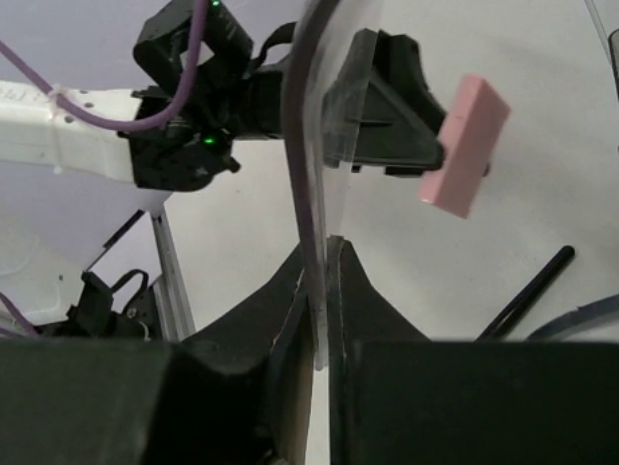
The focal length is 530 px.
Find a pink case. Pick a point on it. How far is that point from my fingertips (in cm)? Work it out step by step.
Where the fingertips would meet: pixel (326, 250), depth ≈ 14.9 cm
Pink case: pixel (465, 146), depth ≈ 30.0 cm
Ahead = object depth − fingertip depth = 30.0 − 14.9 = 15.1 cm
Right of the fingertips ≈ 7.3 cm
Down from the fingertips ≈ -4.2 cm
Distance = √(ahead² + right² + down²) = √(15.1² + 7.3² + (-4.2)²) = 17.3 cm
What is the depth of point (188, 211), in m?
0.848
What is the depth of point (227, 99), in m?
0.381
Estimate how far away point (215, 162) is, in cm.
40.6
